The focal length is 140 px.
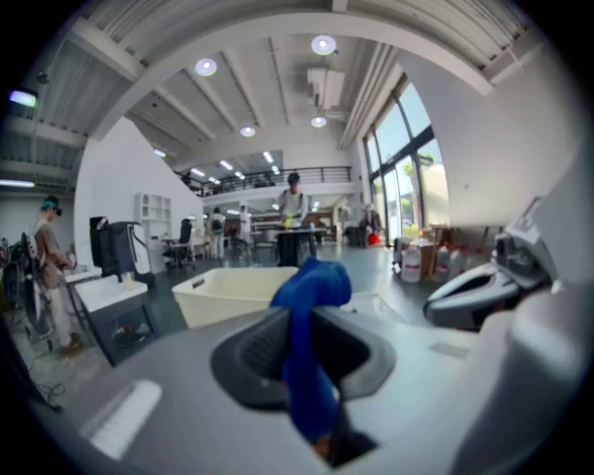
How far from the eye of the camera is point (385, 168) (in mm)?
3559

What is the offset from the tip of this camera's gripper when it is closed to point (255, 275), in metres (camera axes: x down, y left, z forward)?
(0.093, 0.177, 0.424)

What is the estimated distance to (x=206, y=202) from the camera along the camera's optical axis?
19.309 ft

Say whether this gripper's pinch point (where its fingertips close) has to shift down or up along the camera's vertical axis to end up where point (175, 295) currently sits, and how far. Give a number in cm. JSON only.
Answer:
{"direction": "down", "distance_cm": 11.0}

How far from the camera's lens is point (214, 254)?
12.536ft

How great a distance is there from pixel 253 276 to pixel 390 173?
4575mm

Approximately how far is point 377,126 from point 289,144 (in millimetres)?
3828

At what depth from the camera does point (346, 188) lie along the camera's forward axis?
5.682 meters

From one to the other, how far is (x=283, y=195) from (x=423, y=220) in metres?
2.917

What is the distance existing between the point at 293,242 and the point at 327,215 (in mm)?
5871

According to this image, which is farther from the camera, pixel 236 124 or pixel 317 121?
pixel 236 124

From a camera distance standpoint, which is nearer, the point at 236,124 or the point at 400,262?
the point at 400,262

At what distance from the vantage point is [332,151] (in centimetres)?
574.6

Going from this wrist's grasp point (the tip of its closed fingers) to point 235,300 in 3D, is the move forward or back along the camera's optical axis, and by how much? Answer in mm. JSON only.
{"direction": "forward", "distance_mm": 182}

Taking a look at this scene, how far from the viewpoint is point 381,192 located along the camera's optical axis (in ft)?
13.384

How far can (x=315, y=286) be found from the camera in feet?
0.364

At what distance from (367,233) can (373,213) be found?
2.443 ft

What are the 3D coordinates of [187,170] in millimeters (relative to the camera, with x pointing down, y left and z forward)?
(-3712, 5980, 5973)

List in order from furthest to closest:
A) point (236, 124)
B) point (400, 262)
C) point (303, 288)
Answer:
point (236, 124) > point (400, 262) > point (303, 288)

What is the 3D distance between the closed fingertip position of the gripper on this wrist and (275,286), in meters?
0.449

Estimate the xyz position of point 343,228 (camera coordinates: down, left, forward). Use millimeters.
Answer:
(-427, -2009, 5954)

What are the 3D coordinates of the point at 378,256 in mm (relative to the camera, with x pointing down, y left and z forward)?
(444, -1954, 3124)

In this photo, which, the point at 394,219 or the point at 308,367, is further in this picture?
the point at 394,219

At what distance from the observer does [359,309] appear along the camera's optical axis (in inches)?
17.01

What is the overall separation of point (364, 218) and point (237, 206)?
5.577 m

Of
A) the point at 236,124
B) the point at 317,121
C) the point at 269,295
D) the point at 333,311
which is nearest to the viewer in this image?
the point at 333,311

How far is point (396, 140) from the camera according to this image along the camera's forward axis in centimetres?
280.5
